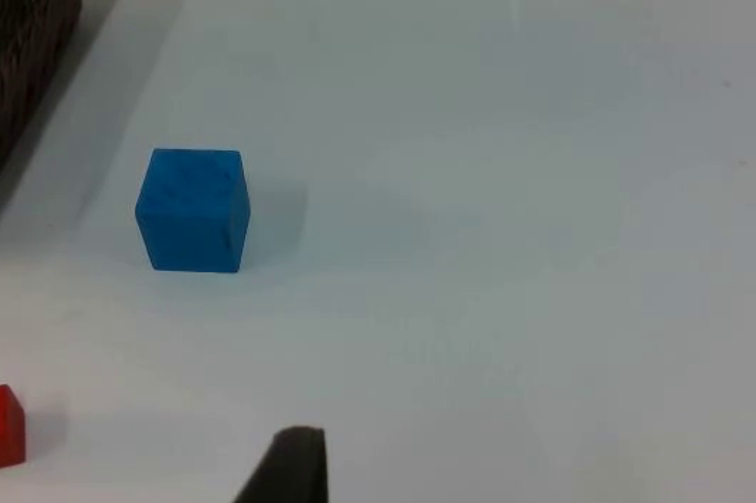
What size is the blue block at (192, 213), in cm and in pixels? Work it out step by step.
Physical size ≈ 6.9 cm
Endpoints: (192, 149), (192, 271)
Size in pixels = 271 - 149 = 122 px
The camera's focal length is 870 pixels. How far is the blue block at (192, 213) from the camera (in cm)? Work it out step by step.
Distance = focal length * physical size / size in pixels = 870 * 6.9 / 122 = 49.2 cm
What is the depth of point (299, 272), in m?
0.498
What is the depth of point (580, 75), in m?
0.608
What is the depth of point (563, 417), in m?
0.436
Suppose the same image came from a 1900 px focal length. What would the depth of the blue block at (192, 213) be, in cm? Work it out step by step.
Distance = focal length * physical size / size in pixels = 1900 * 6.9 / 122 = 107.5 cm
